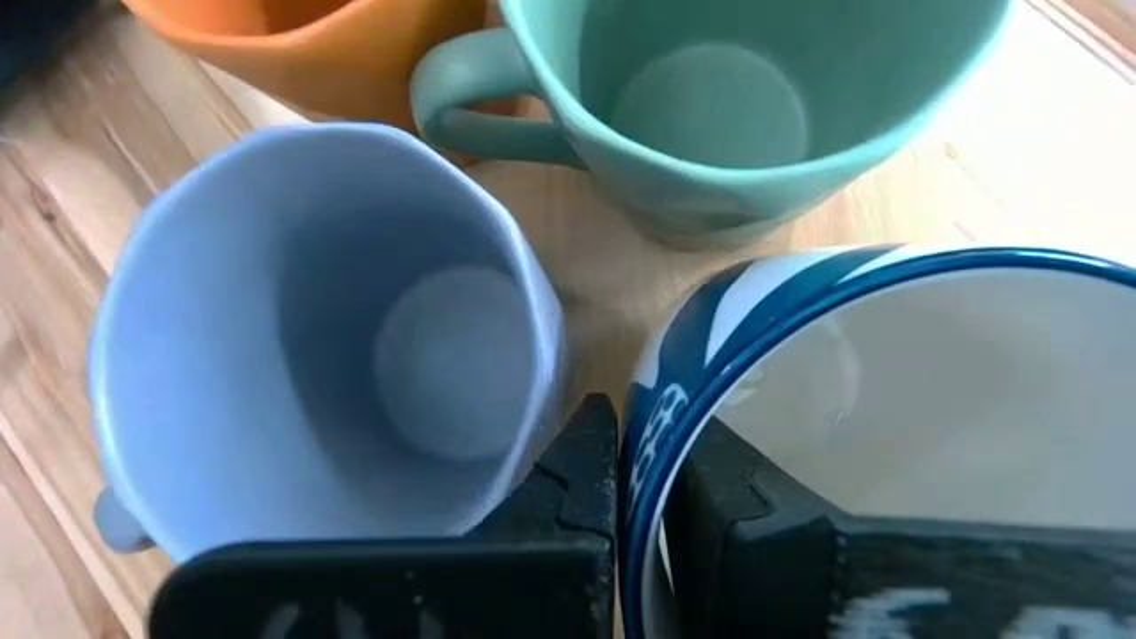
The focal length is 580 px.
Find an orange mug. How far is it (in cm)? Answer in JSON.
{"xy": [325, 52], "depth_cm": 11.5}
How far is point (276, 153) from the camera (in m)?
0.110
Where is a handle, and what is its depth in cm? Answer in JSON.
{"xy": [471, 71], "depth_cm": 12.1}
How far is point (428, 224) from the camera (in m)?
0.154
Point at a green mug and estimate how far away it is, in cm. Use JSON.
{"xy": [732, 103], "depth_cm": 19.1}
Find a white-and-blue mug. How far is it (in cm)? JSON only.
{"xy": [890, 361], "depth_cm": 11.2}
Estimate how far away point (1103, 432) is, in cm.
10.0
